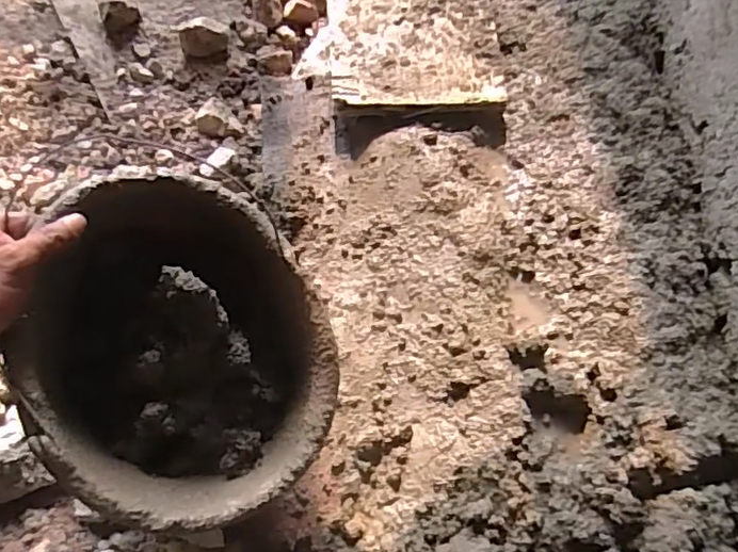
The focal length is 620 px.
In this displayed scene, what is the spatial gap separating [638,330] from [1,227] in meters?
0.610

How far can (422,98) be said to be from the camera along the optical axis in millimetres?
770

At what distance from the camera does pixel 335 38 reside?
818mm

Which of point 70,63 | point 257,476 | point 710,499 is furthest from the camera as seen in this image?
point 70,63

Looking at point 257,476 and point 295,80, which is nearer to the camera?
point 257,476

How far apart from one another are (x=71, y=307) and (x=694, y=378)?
0.622 metres

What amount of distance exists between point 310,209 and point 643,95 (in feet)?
1.397

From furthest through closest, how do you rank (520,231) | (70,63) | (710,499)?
(70,63), (520,231), (710,499)

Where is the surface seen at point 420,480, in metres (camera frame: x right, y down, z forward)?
(0.054, 0.217, 0.643)

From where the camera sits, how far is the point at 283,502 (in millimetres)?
634

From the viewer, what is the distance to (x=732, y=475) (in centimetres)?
61.6

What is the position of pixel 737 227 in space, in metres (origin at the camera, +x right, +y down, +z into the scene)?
(0.389, -0.050, 0.664)

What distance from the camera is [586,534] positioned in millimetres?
584

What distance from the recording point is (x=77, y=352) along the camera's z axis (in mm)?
549

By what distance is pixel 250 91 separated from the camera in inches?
32.73

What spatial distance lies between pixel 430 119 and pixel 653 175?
0.268m

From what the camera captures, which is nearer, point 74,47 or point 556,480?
point 556,480

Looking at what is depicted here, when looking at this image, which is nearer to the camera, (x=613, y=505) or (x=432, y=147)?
(x=613, y=505)

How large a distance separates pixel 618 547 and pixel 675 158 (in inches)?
17.44

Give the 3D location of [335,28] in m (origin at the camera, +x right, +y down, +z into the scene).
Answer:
(-0.045, -0.325, 0.825)

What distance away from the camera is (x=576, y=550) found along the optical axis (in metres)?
0.590

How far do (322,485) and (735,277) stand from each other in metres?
0.496

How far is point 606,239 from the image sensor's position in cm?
70.0
